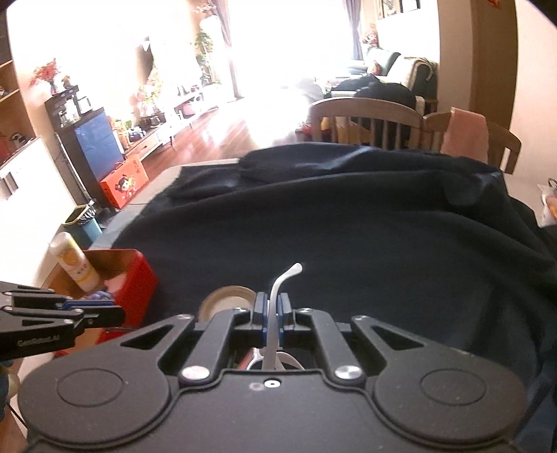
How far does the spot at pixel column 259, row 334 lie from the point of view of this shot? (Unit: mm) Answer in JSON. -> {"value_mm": 92}
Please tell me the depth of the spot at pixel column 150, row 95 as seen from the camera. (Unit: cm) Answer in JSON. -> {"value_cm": 270.5}
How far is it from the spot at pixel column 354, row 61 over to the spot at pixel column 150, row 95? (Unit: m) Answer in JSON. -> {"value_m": 3.232}
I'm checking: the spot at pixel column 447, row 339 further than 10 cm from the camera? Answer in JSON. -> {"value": true}
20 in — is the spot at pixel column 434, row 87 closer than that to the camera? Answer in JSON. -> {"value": false}
